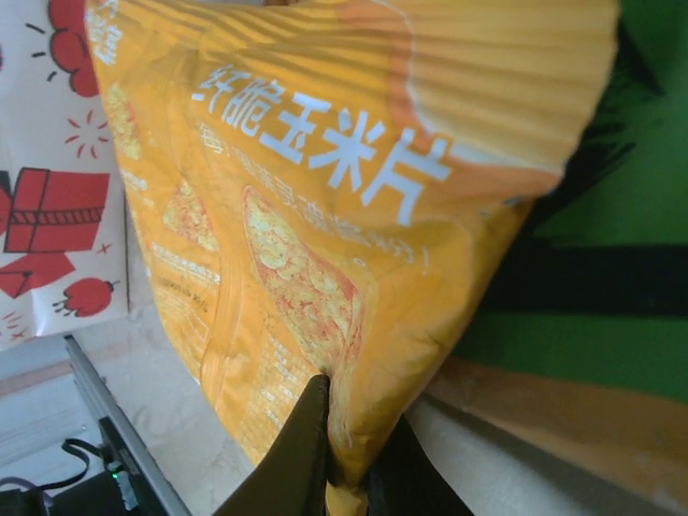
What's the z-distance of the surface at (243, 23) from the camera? about 8 cm
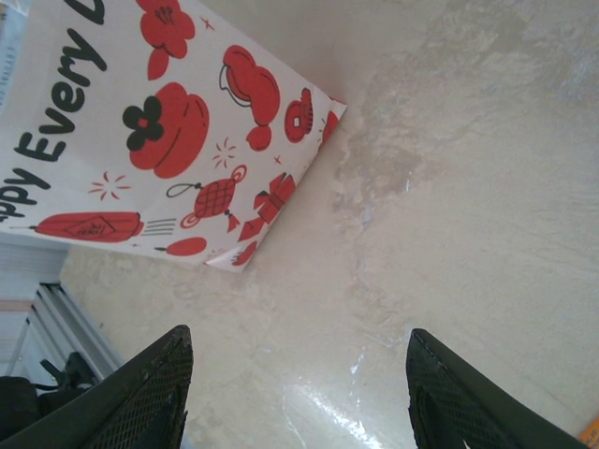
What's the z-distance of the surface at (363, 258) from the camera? about 32 cm
